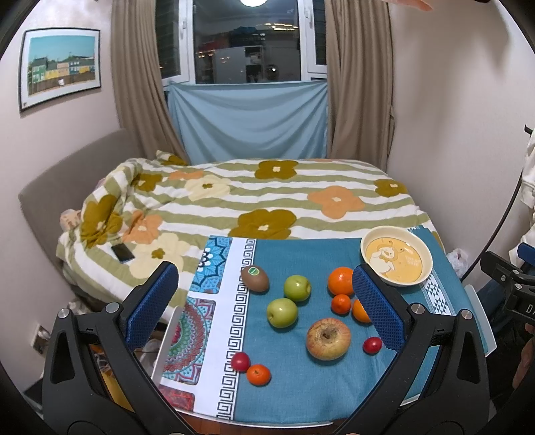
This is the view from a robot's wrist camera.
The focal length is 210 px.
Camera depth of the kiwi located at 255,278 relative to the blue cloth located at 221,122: closer.
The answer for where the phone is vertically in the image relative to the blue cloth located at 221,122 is down.
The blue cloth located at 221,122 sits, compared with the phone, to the right in the photo.
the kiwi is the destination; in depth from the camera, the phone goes closer
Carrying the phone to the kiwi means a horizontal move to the right in the frame.
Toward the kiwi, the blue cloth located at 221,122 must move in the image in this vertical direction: down.
